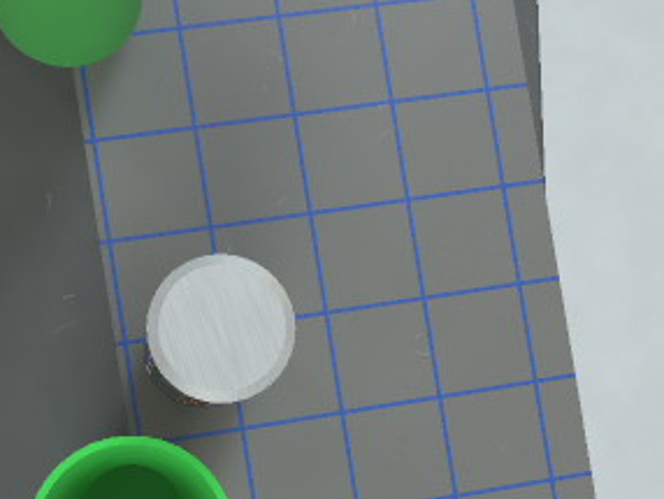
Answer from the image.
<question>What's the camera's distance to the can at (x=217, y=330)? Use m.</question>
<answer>around 0.416 m</answer>
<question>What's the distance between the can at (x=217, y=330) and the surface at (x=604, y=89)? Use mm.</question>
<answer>around 1287 mm</answer>
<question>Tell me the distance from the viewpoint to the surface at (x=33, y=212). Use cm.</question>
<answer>around 54.4 cm</answer>
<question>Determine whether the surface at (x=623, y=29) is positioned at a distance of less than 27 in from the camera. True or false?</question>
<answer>false</answer>
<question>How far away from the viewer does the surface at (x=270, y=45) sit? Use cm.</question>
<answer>around 57.3 cm</answer>
